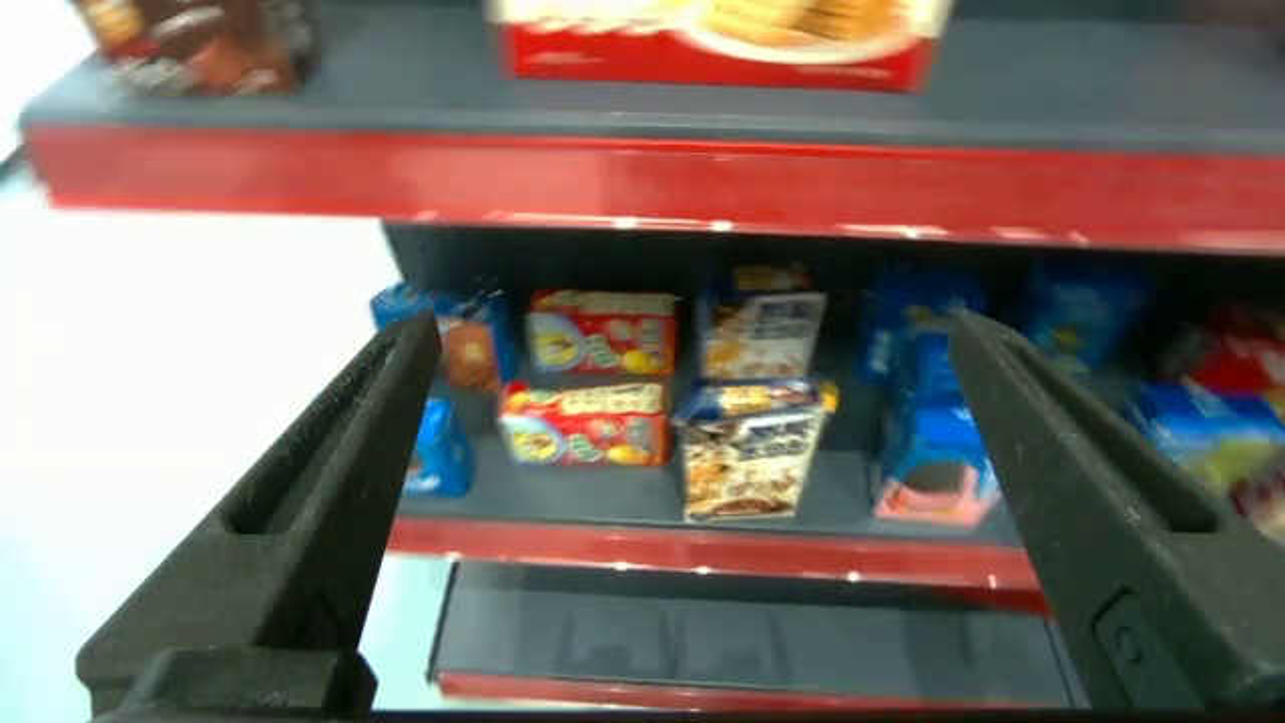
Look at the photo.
Reading the photo as a north-up map, which of the grey shelf deck at pixel (1018, 53) or the red edge strip at pixel (1149, 201) would you reach first when walking in from its northern edge?
1. the grey shelf deck
2. the red edge strip
-> 1
To push the red edge strip at pixel (1149, 201) off the farther of the photo's left and right edges, which side of it do I poke, right or left?
1. left
2. right
-> 2
